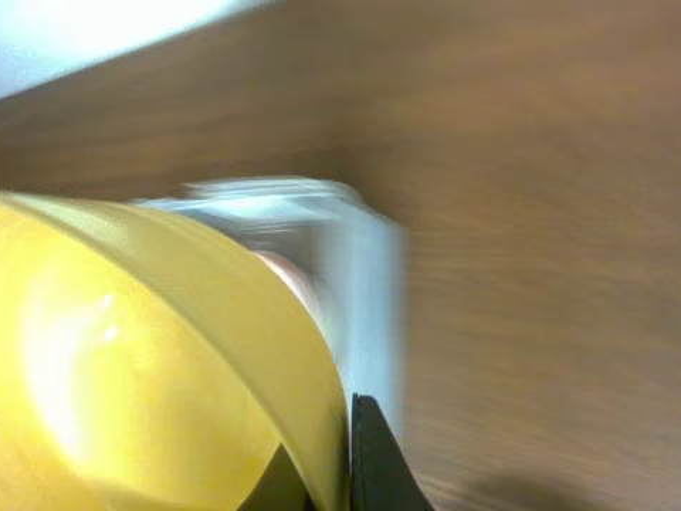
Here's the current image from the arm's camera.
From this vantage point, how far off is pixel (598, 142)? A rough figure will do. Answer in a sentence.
It's 0.26 metres away.
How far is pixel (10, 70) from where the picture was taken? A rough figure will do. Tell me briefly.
0.60 metres, roughly.
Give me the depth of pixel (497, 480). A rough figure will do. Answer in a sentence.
I'd say 0.28 metres.
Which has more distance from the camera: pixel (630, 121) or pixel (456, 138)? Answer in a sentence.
Pixel (456, 138) is farther.
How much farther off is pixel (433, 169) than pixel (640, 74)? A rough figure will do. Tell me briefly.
Close to 0.06 metres.
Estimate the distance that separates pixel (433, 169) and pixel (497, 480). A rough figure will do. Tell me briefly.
Around 0.20 metres.
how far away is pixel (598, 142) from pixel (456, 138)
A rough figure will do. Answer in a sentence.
It comes to 0.08 metres.
